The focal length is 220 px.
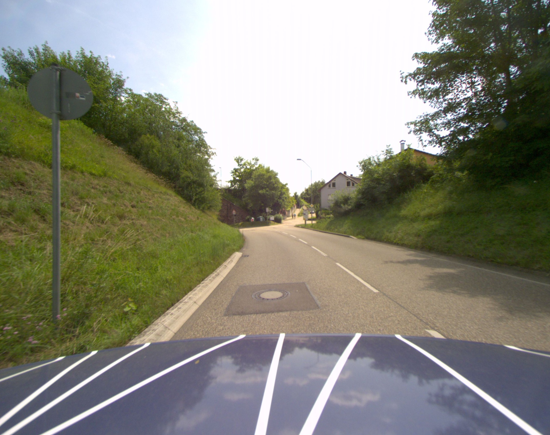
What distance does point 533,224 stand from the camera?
6.54 metres

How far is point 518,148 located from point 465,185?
3525 mm

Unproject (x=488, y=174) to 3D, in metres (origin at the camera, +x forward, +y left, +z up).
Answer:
(9.37, -9.20, 1.86)

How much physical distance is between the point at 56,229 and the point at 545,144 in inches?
590

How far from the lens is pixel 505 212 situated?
7588mm

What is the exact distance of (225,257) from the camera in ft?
26.9

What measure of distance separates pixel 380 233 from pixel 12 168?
15738mm

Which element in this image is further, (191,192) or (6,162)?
(191,192)

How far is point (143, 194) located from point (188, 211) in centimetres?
377

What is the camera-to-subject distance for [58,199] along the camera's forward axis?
5.75 metres

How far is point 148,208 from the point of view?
9564 millimetres

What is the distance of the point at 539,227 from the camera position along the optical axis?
250 inches

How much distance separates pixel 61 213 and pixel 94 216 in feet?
2.19

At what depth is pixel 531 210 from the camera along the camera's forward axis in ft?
22.4

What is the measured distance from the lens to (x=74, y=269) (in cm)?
319

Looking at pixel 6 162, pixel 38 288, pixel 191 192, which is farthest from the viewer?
pixel 191 192

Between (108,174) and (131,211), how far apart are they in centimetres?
239

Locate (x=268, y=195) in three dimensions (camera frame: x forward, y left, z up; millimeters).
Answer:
(44725, 1263, 4280)

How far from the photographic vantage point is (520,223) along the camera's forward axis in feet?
22.7

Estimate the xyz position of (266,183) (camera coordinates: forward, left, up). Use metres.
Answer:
(45.96, 1.62, 6.82)

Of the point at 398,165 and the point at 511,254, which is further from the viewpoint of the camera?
the point at 398,165

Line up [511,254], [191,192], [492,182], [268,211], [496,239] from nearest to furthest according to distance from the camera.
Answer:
[511,254] → [496,239] → [492,182] → [191,192] → [268,211]
